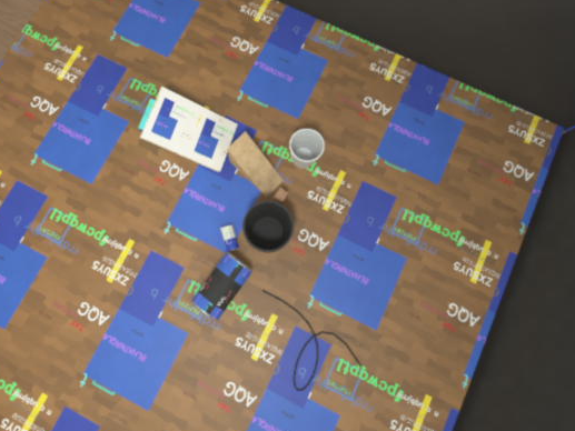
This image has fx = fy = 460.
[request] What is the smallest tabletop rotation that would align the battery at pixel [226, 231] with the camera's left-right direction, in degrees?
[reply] 72°.
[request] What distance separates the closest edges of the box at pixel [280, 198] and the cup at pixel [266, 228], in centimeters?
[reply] 1.4 centimetres.
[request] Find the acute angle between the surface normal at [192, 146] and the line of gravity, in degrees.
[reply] 30°.
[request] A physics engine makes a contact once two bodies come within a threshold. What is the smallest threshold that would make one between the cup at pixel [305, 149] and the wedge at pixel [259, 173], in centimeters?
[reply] 4.2 centimetres.
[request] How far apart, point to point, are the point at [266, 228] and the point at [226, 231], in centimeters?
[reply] 8.6 centimetres.
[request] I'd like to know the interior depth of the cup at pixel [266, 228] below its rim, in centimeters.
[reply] 10.2 centimetres.
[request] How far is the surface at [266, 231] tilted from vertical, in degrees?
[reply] 90°.
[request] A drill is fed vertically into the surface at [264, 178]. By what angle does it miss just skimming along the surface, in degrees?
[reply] 49°.
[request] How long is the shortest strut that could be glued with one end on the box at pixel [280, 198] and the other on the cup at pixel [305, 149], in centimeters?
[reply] 6.3 centimetres.
